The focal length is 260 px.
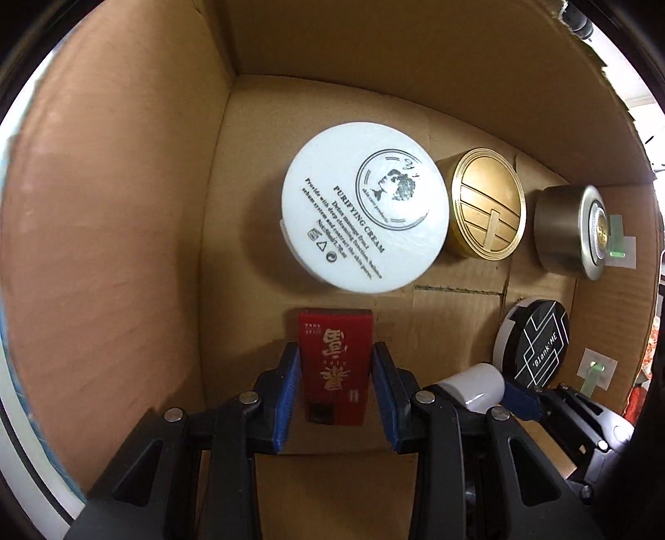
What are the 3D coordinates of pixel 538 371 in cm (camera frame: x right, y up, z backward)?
(15.3, -6.7, -13.7)

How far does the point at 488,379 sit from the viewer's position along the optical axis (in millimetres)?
112

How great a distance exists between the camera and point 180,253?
0.098 metres

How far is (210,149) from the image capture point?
0.108 m

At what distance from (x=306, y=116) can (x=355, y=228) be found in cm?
7.8

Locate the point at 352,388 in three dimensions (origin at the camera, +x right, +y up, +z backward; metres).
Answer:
(0.010, -0.056, -0.126)

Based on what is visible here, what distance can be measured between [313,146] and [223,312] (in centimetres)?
9.4

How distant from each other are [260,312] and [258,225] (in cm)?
4.5

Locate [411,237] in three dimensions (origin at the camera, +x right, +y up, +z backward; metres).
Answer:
(0.031, 0.018, -0.097)

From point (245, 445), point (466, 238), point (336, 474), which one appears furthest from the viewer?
point (336, 474)

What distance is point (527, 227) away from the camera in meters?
0.152

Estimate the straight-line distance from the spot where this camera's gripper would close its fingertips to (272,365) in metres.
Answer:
0.037

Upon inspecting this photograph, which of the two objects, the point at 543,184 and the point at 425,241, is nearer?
the point at 425,241

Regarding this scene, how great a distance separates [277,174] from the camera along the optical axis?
0.397 feet

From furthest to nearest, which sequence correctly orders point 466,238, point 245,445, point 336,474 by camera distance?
point 336,474 → point 466,238 → point 245,445

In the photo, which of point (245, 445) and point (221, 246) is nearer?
point (245, 445)

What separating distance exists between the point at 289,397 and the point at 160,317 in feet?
0.197

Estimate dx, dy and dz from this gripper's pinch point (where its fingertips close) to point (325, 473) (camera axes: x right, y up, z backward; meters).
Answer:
(-0.005, -0.094, -0.005)

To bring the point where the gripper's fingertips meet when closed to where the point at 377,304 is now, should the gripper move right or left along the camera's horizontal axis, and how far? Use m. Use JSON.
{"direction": "right", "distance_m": 0.025}

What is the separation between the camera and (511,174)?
11.5 centimetres

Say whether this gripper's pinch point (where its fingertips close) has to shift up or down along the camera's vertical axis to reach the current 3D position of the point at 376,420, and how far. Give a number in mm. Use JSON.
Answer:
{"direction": "down", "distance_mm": 58}

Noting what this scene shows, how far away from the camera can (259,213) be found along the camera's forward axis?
12.3cm

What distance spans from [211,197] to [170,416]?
104mm

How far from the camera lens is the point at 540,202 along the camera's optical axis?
5.25 inches

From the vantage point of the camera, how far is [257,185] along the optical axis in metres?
0.120

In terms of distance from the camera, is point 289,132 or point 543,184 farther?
point 543,184

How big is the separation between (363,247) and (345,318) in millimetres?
40
